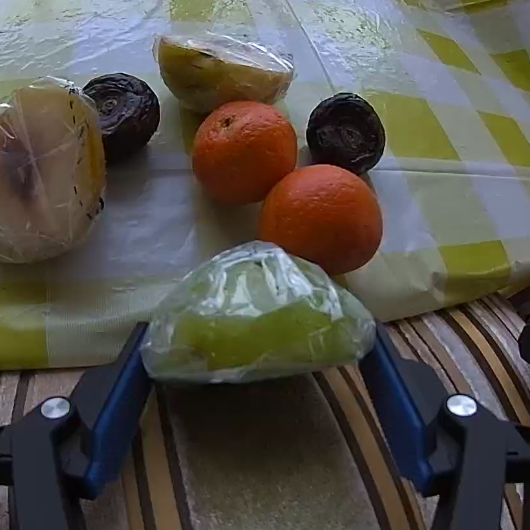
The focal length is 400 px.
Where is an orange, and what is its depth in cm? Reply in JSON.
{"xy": [320, 212], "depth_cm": 12.3}
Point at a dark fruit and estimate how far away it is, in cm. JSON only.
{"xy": [346, 130], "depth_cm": 17.5}
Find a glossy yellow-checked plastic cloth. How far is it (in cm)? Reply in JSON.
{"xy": [489, 174], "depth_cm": 22.9}
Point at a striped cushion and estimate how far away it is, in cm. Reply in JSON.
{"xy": [260, 516], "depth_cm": 8.7}
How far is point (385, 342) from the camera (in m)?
0.099
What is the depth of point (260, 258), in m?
0.098
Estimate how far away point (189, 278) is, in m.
0.100
